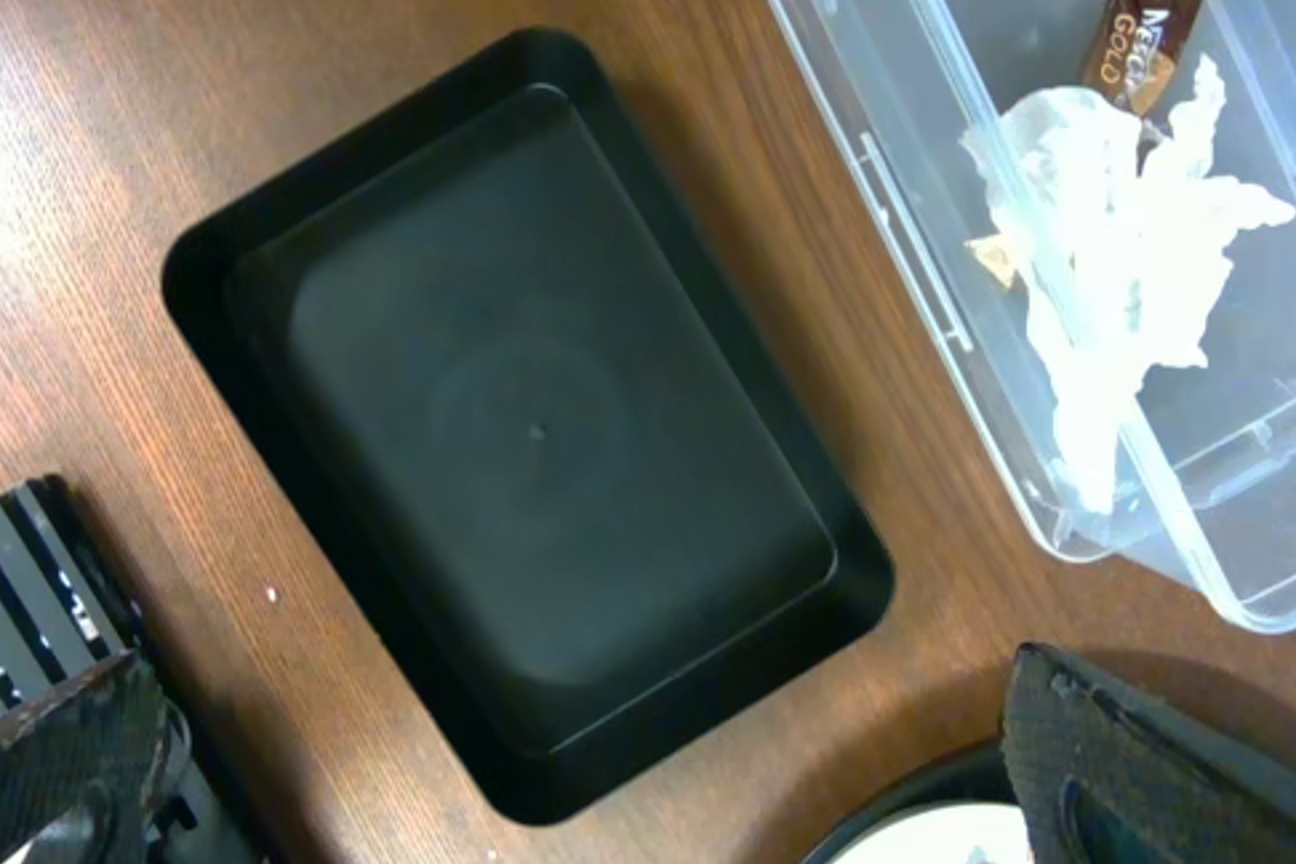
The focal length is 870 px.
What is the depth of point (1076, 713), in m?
0.08
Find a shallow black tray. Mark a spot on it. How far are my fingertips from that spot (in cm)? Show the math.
Where the fingertips would meet: at (585, 698), depth ≈ 9.5 cm
Shallow black tray: at (462, 321), depth ≈ 36.5 cm
Ahead = object depth − fingertip depth = 36.5 − 9.5 = 27.0 cm
Right of the fingertips ≈ -5.4 cm
Down from the fingertips ≈ -6.4 cm
Straight-line distance = √(ahead² + right² + down²) = √(27.0² + (-5.4)² + (-6.4)²) = 28.3 cm
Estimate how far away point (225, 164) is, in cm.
35.6
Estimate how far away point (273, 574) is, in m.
0.37
